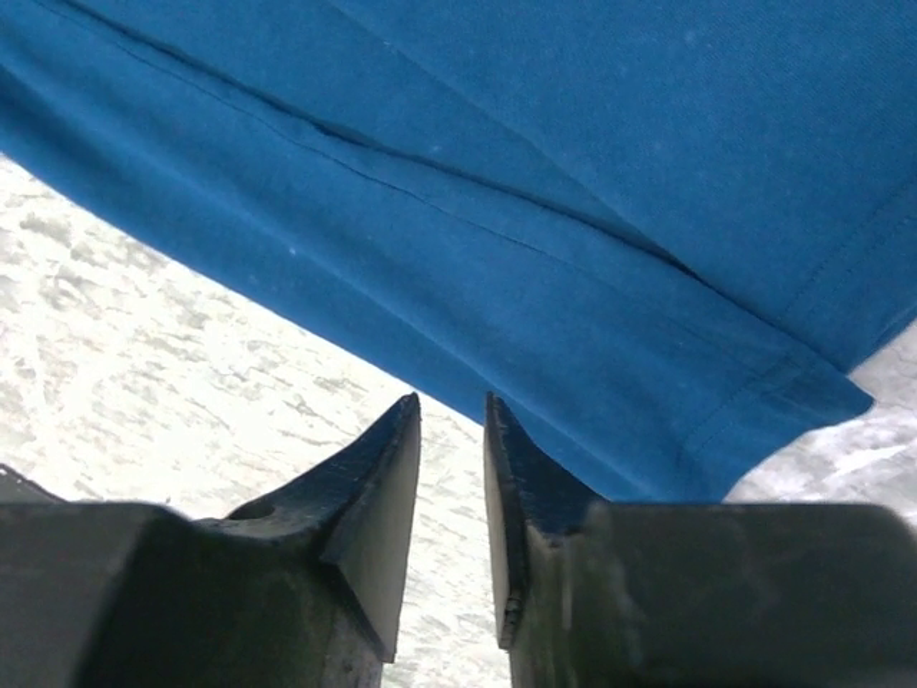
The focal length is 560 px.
lateral correction for the blue cloth @ (625, 215): right
the blue cloth @ (625, 215) depth (from camera) (metres): 0.174
